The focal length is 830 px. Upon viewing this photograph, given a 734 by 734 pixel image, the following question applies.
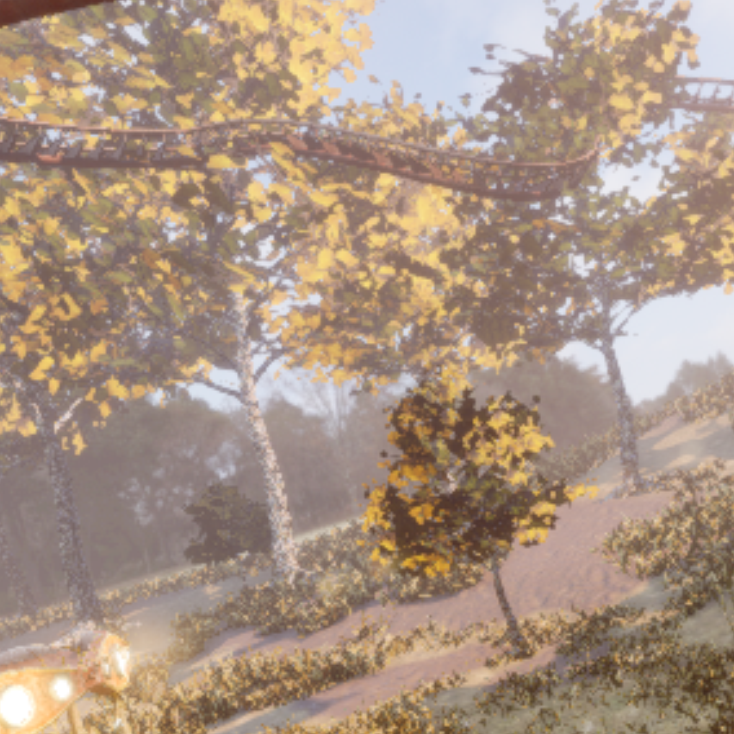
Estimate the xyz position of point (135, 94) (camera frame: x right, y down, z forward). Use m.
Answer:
(-9.97, -11.64, 42.46)

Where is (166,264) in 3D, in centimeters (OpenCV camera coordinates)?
(-958, -452, 4491)

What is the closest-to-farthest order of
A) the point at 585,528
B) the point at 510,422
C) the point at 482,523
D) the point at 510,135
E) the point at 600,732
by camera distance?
the point at 600,732 < the point at 482,523 < the point at 510,422 < the point at 585,528 < the point at 510,135

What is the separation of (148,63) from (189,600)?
29147 millimetres

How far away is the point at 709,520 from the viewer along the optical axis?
24.4 metres

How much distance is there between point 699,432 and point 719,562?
2258 cm

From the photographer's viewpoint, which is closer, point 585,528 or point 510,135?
point 585,528

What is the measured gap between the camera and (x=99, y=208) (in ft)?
131

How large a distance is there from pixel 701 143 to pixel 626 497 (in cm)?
2370

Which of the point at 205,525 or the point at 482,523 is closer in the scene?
the point at 482,523

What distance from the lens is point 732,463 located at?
108 feet

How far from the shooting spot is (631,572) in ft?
77.8

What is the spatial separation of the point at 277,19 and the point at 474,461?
114ft

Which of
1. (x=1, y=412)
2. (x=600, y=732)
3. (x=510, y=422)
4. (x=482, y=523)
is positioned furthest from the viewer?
(x=1, y=412)

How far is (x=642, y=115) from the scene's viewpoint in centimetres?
3820

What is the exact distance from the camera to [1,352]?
152ft

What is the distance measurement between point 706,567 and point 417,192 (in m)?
31.2

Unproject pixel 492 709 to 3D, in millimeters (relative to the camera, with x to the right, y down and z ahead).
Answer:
(2641, 7255, 16301)

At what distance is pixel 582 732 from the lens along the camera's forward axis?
1415 centimetres

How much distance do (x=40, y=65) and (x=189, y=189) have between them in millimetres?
10010

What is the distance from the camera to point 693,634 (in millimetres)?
16704

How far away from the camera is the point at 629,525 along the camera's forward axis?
27212 mm

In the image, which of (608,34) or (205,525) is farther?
(205,525)
